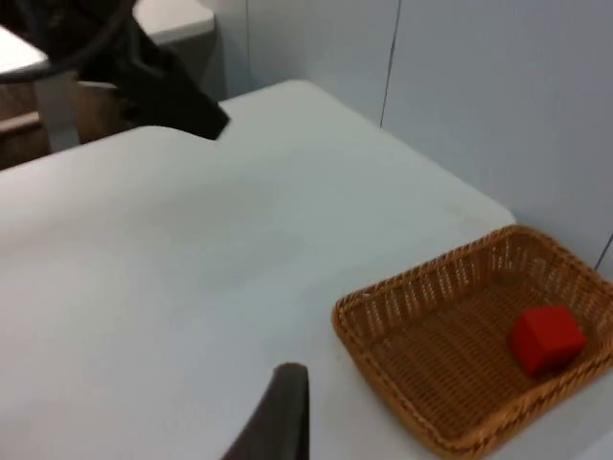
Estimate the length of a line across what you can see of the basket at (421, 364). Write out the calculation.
Actual span: about 19.3 cm
Edge pixels: (436, 257), (545, 412)
Span in pixels = sqrt((545 - 436)^2 + (412 - 257)^2) = 189 px
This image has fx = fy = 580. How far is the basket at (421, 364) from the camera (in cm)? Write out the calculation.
Distance from the camera = focal length * actual span / span in pixels = 580 * 19.3 / 189 = 59.2 cm
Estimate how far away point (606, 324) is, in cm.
64.1
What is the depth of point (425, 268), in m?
0.64
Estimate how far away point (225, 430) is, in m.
0.55
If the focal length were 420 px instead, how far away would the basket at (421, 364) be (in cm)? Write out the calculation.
Distance from the camera = focal length * actual span / span in pixels = 420 * 19.3 / 189 = 42.9 cm
